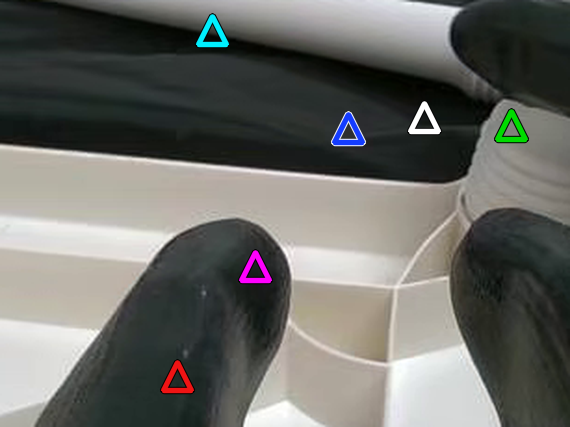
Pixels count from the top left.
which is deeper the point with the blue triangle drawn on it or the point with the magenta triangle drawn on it The point with the blue triangle drawn on it
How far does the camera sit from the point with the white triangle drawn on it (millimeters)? 328 millimetres
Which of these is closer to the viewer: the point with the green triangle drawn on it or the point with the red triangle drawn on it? The point with the red triangle drawn on it
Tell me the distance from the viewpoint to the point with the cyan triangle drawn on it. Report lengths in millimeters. 382 millimetres
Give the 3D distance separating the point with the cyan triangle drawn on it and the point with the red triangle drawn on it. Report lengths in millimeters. 337 millimetres
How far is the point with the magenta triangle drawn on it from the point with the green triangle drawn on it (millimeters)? 145 millimetres
